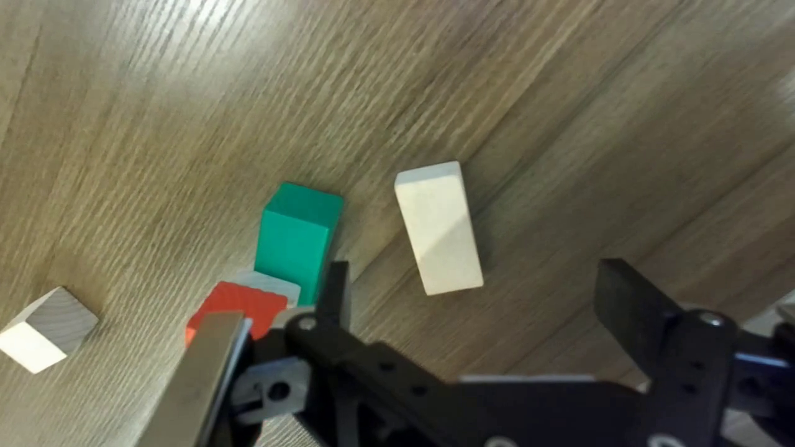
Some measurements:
If you nudge a selection box from the wooden block at column 429, row 187 to the orange block at column 261, row 305 on this image using arrow keys, do you press right or left? Answer in JSON.
=> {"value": "left"}
Answer false or true: the wooden block at column 429, row 187 is to the right of the orange block at column 261, row 305. Answer in JSON.
=> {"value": "true"}
Picture a shutter sliding up over the image from the bottom. Which gets covered first: the wooden block at column 429, row 187 or the orange block at column 261, row 305? Answer in JSON.
=> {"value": "the orange block"}
If you read the image row by row starting at the top edge, which of the orange block at column 261, row 305 or the wooden block at column 429, row 187 comes up first? Answer in JSON.
=> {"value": "the wooden block"}
